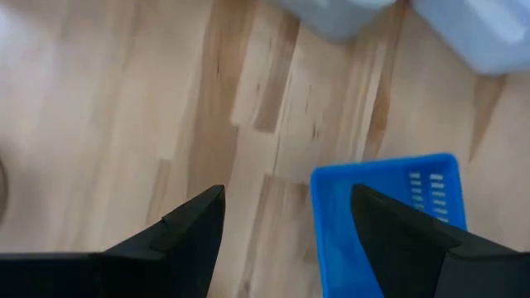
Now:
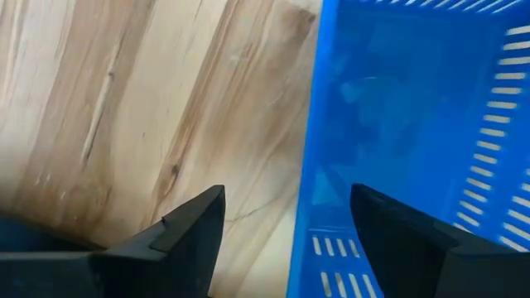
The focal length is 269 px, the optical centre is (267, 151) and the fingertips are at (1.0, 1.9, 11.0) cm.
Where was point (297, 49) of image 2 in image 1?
[303, 203]
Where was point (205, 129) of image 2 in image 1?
[261, 259]
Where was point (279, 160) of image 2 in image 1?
[308, 265]
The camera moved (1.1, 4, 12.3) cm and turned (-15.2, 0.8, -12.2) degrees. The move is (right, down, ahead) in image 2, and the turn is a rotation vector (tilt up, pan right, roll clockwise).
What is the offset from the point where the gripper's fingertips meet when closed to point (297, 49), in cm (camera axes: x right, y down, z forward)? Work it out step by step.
Match in image 1: (303, 203)
Lens distortion: small
With the camera's turn undone = (303, 203) rotated by (15.2, -0.8, 12.2) degrees = (295, 137)
Shift in y = 137 − 49 = 88 px
Pixels from centre = 137 − 151 = -14 px
Depth = (focal length × move down − pixels from centre × move ahead) / shift = (269 × 4 − (-14) × 12.3) / 88 = (1076 − (-172.2)) / 88 = 1248.2 / 88 = 14.2 cm
Right of the camera = (x − centre x) × depth / focal length = (297 − 267) × 14.2 / 269 = 1.6 cm
Down from the camera = (y − centre y) × depth / focal length = (49 − 151) × 14.2 / 269 = -5.4 cm
From the fingertips = (right, down, depth) − fingertips = (1.6, -5.4, 14.2) − (1.0, 1.9, 11.0) = (0.6, -7.3, 3.2) cm
Is that point where the fingertips would close? no
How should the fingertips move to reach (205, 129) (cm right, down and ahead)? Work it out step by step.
Match in image 1: (261, 259)
Lens distortion: small
With the camera's turn undone = (261, 259) rotated by (15.2, -0.8, 12.2) degrees = (244, 179)
Shift in y = 179 − 129 = 50 px
Pixels from centre = 179 − 151 = 28 px
Depth = (focal length × move down − pixels from centre × move ahead) / shift = (269 × 4 − 28 × 12.3) / 50 = (1076 − 344.4) / 50 = 731.6 / 50 = 14.6 cm
Right of the camera = (x − centre x) × depth / focal length = (205 − 267) × 14.6 / 269 = -3.4 cm
Down from the camera = (y − centre y) × depth / focal length = (129 − 151) × 14.6 / 269 = -1.2 cm
From the fingertips = (right, down, depth) − fingertips = (-3.4, -1.2, 14.6) − (1.0, 1.9, 11.0) = (-4.4, -3.1, 3.6) cm
Is that point where the fingertips would close? no
